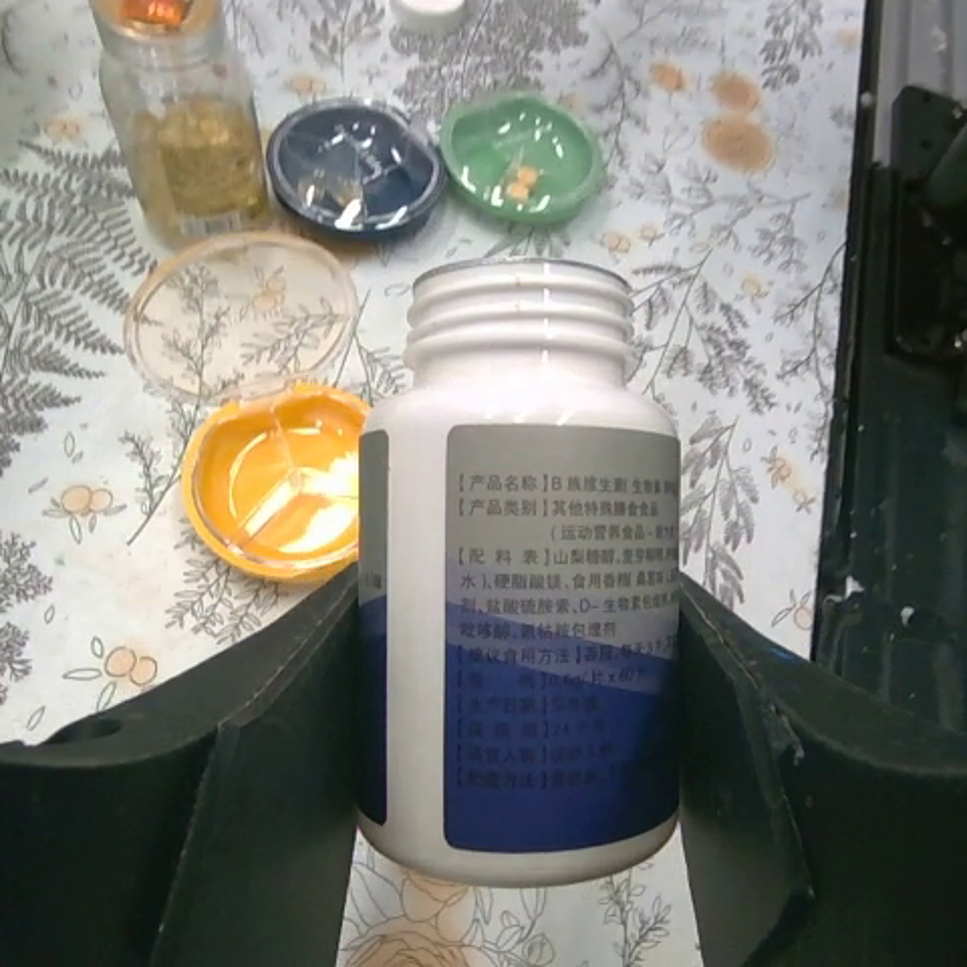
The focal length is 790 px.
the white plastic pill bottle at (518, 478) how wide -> 4.5 cm, roughly.
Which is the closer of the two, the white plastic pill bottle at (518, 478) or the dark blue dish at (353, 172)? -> The white plastic pill bottle, it seems.
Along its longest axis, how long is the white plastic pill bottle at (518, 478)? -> Probably 8.3 cm.
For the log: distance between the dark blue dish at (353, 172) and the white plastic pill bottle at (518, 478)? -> approx 27.9 cm
